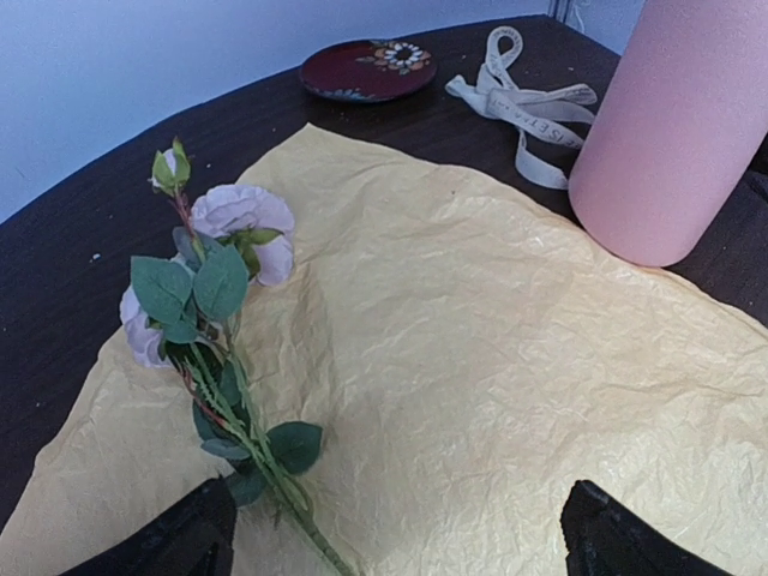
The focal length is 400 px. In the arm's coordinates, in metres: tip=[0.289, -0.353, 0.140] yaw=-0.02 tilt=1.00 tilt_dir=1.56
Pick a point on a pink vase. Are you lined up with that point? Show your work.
Pink vase: pixel (681, 125)
Where the gripper would land, going straight down: (398, 522)
Error right in the image: about 0.161 m
Error up in the image: about 0.174 m
Image right, in the arm's axes = (cos(yaw), sin(yaw)) = (cos(-0.02), sin(-0.02)) = (1.000, -0.020)
Image up, in the arm's axes = (-sin(yaw), cos(yaw)) = (0.020, 1.000)
Move = error right * image right + error up * image up = 0.161 * (1.000, -0.020) + 0.174 * (0.020, 1.000) = (0.164, 0.171) m
New position = tip + move = (0.289, -0.353) + (0.164, 0.171) = (0.453, -0.182) m
Distance to move = sqrt(0.164^2 + 0.171^2) = 0.237 m
Lined up (within 0.02 m)? 0.237 >= 0.02, so no
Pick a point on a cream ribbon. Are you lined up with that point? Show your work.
Cream ribbon: pixel (497, 99)
Where the gripper would land, going straight down: (398, 522)
Error right in the image: about 0.095 m
Error up in the image: about 0.352 m
Image right, in the arm's axes = (cos(yaw), sin(yaw)) = (cos(-0.02), sin(-0.02)) = (1.000, -0.020)
Image up, in the arm's axes = (-sin(yaw), cos(yaw)) = (0.020, 1.000)
Move = error right * image right + error up * image up = 0.095 * (1.000, -0.020) + 0.352 * (0.020, 1.000) = (0.102, 0.350) m
New position = tip + move = (0.289, -0.353) + (0.102, 0.350) = (0.391, -0.003) m
Distance to move = sqrt(0.102^2 + 0.350^2) = 0.365 m
Lined up (within 0.02 m)? 0.365 >= 0.02, so no
